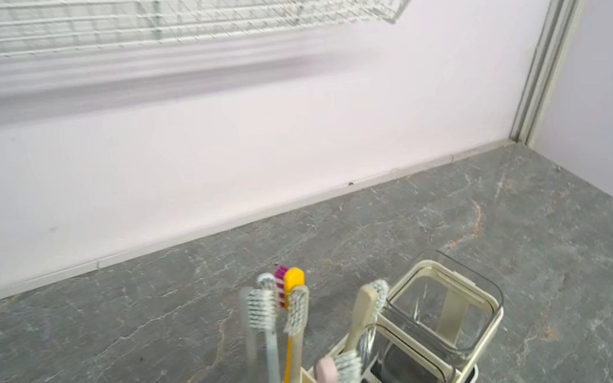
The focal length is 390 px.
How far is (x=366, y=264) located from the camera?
0.477 m

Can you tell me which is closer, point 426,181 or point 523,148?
point 426,181

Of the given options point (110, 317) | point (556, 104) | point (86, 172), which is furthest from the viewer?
point (556, 104)

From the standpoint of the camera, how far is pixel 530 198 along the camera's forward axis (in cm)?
58.2

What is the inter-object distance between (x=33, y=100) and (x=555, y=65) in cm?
77.1

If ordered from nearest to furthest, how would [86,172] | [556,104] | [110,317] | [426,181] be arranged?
[110,317] → [86,172] → [426,181] → [556,104]

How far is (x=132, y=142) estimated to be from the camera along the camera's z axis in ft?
1.527

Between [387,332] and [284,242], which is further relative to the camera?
[284,242]

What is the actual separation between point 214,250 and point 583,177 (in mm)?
636

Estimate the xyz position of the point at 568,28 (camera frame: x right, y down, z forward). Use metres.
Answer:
(0.450, -0.261, 0.637)

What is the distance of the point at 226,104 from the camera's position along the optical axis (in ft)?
1.617

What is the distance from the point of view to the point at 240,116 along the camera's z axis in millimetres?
507

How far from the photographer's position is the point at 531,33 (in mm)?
658

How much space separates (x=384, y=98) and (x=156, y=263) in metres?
0.383

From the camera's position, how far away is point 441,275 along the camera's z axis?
1.118ft

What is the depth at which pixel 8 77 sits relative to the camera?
392mm

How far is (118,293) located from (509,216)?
0.516 meters

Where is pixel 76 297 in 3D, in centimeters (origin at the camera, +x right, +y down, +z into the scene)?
(-24.6, 10.7, 44.5)

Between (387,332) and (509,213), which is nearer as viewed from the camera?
(387,332)

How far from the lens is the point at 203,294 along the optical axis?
0.444 m

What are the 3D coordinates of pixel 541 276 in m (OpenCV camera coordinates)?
(0.290, 0.098, 0.460)

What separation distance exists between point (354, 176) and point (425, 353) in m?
0.381

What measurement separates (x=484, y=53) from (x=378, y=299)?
1.880 feet
